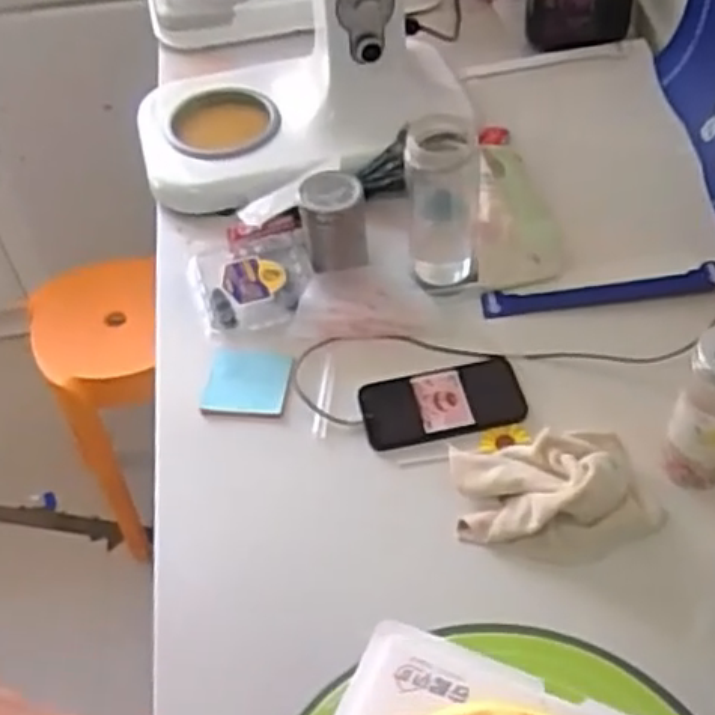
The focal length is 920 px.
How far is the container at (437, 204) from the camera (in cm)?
88.3
